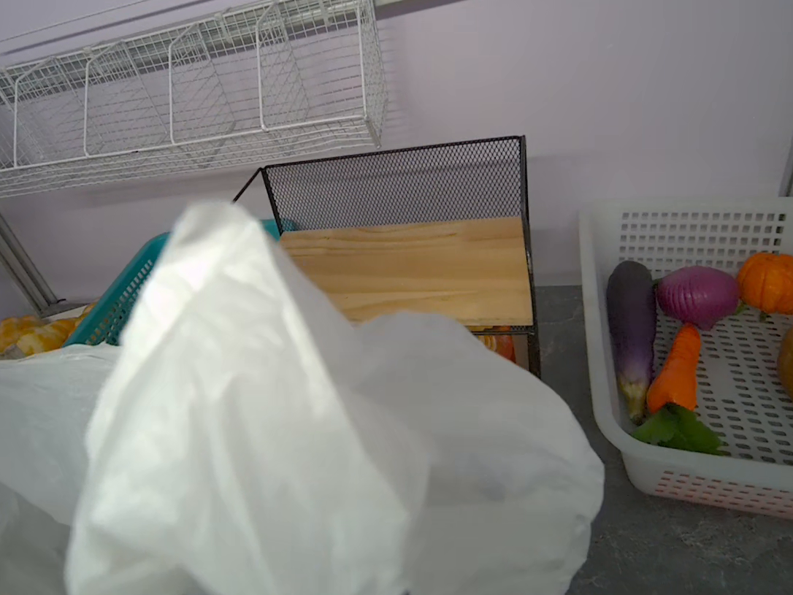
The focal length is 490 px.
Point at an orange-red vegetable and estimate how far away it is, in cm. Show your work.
Position in the image: (778, 282)
Endpoints: (775, 312), (780, 255)
Size in the image = sqrt((780 - 775)^2 + (312 - 255)^2) = 57 px
Physical size: about 5.8 cm
Distance = focal length * physical size / size in the image = 490 * 5.8 / 57 = 49.9 cm
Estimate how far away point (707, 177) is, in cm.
59.8
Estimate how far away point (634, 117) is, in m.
0.579
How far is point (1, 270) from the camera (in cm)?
90.7
